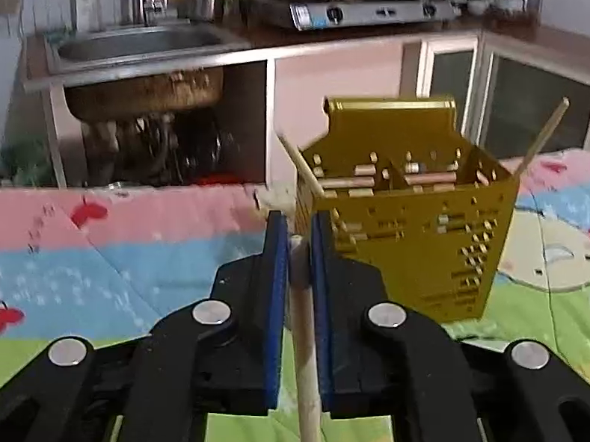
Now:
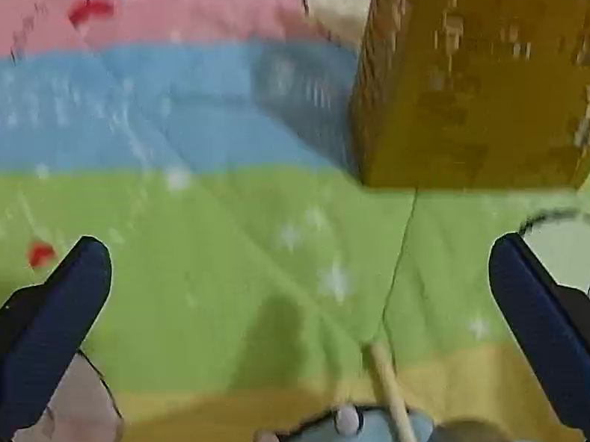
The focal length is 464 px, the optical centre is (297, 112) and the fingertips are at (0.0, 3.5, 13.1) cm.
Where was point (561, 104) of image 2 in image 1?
[444, 264]
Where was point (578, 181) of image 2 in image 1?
[478, 312]
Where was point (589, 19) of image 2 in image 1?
[448, 203]
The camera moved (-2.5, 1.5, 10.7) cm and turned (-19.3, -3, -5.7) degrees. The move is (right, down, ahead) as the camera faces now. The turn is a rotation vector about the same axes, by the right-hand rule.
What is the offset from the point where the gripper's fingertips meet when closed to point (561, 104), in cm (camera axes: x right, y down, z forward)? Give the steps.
Match in image 1: (444, 264)
Lens distortion: too large to triangulate
Depth ~ 21.5 cm
Right of the camera ~ 13.9 cm
Down from the camera ~ -0.4 cm
From the fingertips = (right, down, depth) - fingertips = (13.9, -0.4, 21.5) - (0.0, 3.5, 13.1) = (13.9, -3.9, 8.4) cm
Between the fingers? no
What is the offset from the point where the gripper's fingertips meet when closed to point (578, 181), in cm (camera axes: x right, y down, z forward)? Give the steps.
Match in image 1: (478, 312)
Lens distortion: too large to triangulate
Depth ~ 25.5 cm
Right of the camera ~ 18.0 cm
Down from the camera ~ 4.5 cm
From the fingertips = (right, down, depth) - fingertips = (18.0, 4.5, 25.5) - (0.0, 3.5, 13.1) = (18.0, 1.0, 12.4) cm
Between the fingers? no
